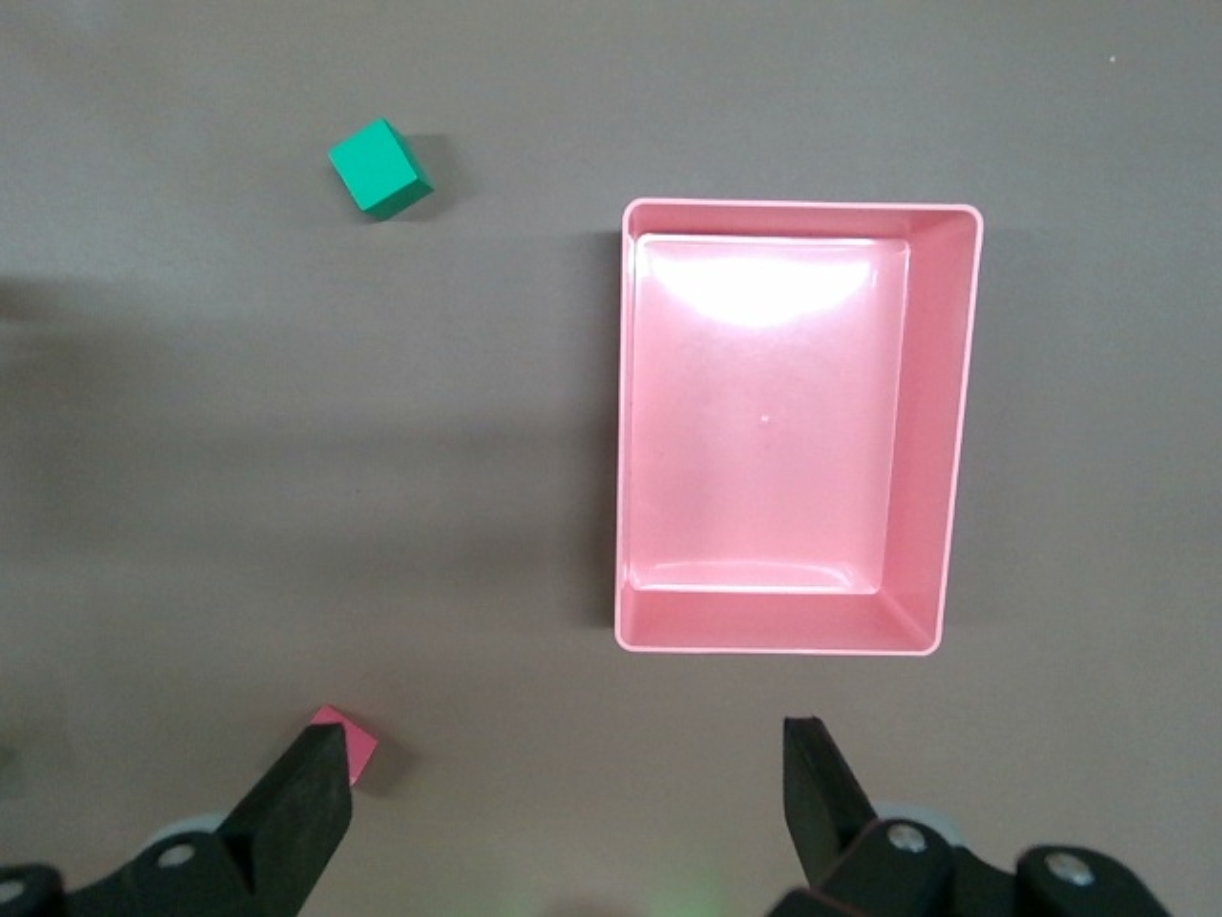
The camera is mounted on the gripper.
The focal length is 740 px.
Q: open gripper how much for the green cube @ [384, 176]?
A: 55 millimetres
